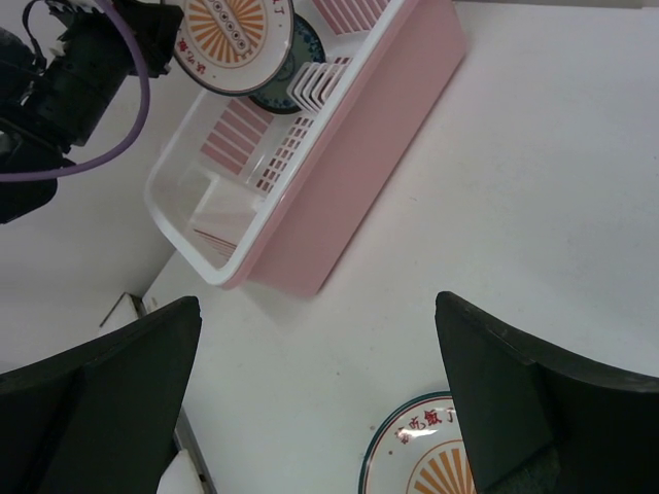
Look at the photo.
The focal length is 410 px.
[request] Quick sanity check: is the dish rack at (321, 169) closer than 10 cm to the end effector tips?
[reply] No
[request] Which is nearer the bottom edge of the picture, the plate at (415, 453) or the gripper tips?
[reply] The plate at (415, 453)
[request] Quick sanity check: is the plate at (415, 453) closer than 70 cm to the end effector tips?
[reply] Yes
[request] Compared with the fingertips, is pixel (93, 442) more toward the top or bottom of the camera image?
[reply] Bottom
